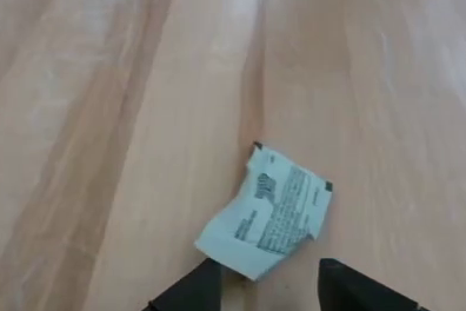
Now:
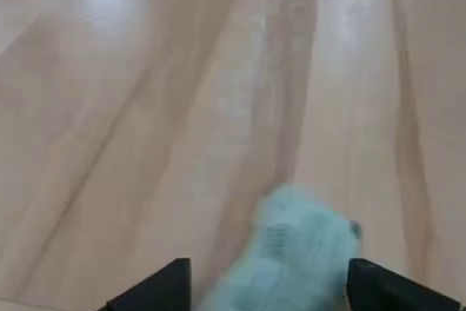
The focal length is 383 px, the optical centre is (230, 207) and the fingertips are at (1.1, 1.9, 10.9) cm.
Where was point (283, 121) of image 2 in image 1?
[140, 42]
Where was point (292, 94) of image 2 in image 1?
[151, 15]
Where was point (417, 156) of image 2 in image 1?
[258, 84]
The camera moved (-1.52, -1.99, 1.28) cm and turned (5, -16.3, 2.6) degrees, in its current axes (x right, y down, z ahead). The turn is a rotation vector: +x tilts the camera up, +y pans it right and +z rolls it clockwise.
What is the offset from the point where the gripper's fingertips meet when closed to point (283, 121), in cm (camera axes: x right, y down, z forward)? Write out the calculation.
Same point in image 1: (140, 42)
Lens distortion: small
Without the rotation = (140, 42) rotated by (-5, 16.3, -2.6) degrees = (245, 86)
Shift in x = 245 - 283 = -38 px
Pixels from centre = 245 - 230 = 15 px
Depth = (focal length × move right - pixels from centre × move ahead) / shift = (383 × (-1.52) - 15 × 1.28) / (-38) = (-582.16 - 19.2) / (-38) = -601.36 / (-38) = 15.8 cm
Right of the camera = (x - centre x) × depth / focal length = (283 - 230) × 15.8 / 383 = 2.2 cm
Down from the camera = (y - centre y) × depth / focal length = (121 - 207) × 15.8 / 383 = -3.5 cm
From the fingertips = (right, down, depth) - fingertips = (2.2, -3.5, 15.8) - (1.1, 1.9, 10.9) = (1.1, -5.4, 4.9) cm
Would closing now pinch that exact spot? no
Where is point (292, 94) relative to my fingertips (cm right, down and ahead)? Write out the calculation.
Same point in image 1: (151, 15)
Lens distortion: small
Without the rotation = (151, 15) rotated by (-5, 16.3, -2.6) degrees = (255, 60)
Shift in x = 255 - 292 = -37 px
Pixels from centre = 255 - 230 = 25 px
Depth = (focal length × move right - pixels from centre × move ahead) / shift = (383 × (-1.52) - 25 × 1.28) / (-37) = (-582.16 - 32) / (-37) = -614.16 / (-37) = 16.6 cm
Right of the camera = (x - centre x) × depth / focal length = (292 - 230) × 16.6 / 383 = 2.7 cm
Down from the camera = (y - centre y) × depth / focal length = (94 - 207) × 16.6 / 383 = -4.9 cm
From the fingertips = (right, down, depth) - fingertips = (2.7, -4.9, 16.6) - (1.1, 1.9, 10.9) = (1.6, -6.8, 5.7) cm
Would closing now pinch that exact spot? no
